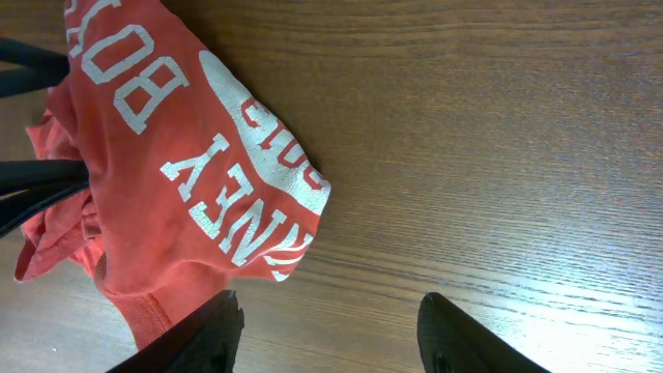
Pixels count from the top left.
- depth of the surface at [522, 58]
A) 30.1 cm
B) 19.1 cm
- B)
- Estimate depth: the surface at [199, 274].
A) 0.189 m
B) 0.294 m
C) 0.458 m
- A)
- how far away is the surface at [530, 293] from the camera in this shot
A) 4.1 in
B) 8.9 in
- B)
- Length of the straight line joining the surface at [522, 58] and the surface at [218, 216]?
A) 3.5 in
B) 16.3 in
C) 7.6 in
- C)
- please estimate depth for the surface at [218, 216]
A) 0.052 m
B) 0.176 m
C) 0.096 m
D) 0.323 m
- B)
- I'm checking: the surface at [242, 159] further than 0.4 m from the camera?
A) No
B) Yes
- A)
